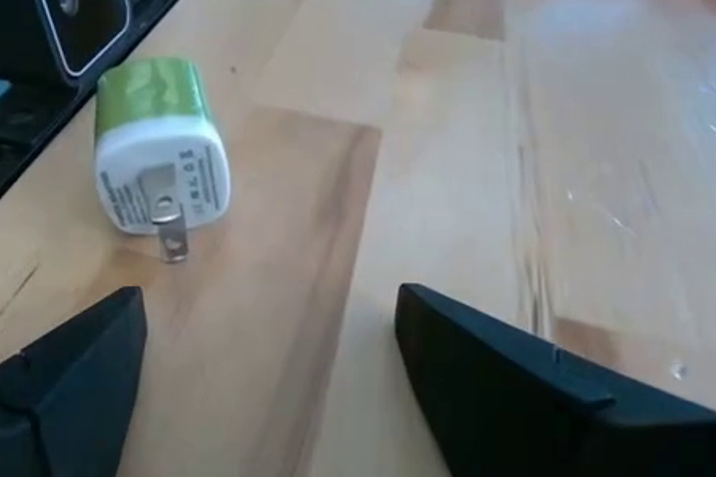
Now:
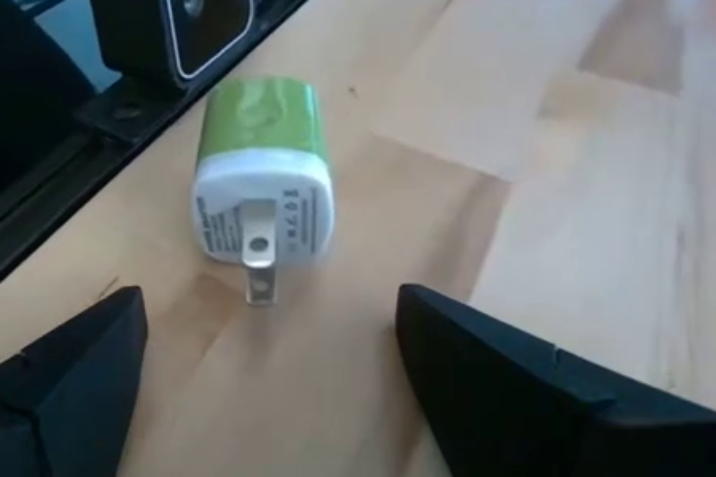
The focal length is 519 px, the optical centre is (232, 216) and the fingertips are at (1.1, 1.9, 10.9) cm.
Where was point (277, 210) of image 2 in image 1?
[177, 173]
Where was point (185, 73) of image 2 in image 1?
[72, 71]
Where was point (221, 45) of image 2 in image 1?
[104, 42]
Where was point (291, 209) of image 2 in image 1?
[190, 170]
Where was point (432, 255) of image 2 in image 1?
[323, 203]
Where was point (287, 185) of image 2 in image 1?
[181, 147]
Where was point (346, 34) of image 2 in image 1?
[220, 23]
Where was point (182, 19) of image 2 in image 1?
[60, 19]
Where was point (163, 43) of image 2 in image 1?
[45, 43]
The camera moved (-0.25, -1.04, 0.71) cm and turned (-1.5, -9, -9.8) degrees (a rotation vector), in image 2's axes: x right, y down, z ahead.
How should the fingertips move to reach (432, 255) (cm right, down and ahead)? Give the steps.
In image 1: (323, 203)
Lens distortion: small
Corrected for the turn = (323, 203) rotated by (1.5, 9, 9.8) degrees = (412, 212)
Disparity in y = 212 - 255 = -43 px
Pixels from centre = 212 - 216 = -4 px
Depth = (focal length × move down - pixels from centre × move ahead) / disparity = (519 × (-1.04) - (-4) × 0.71) / (-43) = (-539.76 - (-2.84)) / (-43) = -536.92 / (-43) = 12.5 cm
Right of the camera = (x - centre x) × depth / focal length = (432 - 232) × 12.5 / 519 = 4.8 cm
Down from the camera = (y - centre y) × depth / focal length = (255 - 216) × 12.5 / 519 = 0.9 cm
From the fingertips = (right, down, depth) - fingertips = (4.8, 0.9, 12.5) - (1.1, 1.9, 10.9) = (3.7, -1.0, 1.6) cm
Between the fingers? no
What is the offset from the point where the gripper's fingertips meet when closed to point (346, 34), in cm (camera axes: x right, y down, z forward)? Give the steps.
In image 1: (220, 23)
Lens distortion: small
Corrected for the turn = (220, 23) rotated by (1.5, 9, 9.8) degrees = (337, 12)
Disparity in y = 12 - 34 = -22 px
Pixels from centre = 12 - 216 = -204 px
Depth = (focal length × move down - pixels from centre × move ahead) / disparity = (519 × (-1.04) - (-204) × 0.71) / (-22) = (-539.76 - (-144.84)) / (-22) = -394.92 / (-22) = 18.0 cm
Right of the camera = (x - centre x) × depth / focal length = (346 - 232) × 18.0 / 519 = 4.0 cm
Down from the camera = (y - centre y) × depth / focal length = (34 - 216) × 18.0 / 519 = -6.3 cm
From the fingertips = (right, down, depth) - fingertips = (4.0, -6.3, 18.0) - (1.1, 1.9, 10.9) = (2.9, -8.2, 7.1) cm
Between the fingers? no
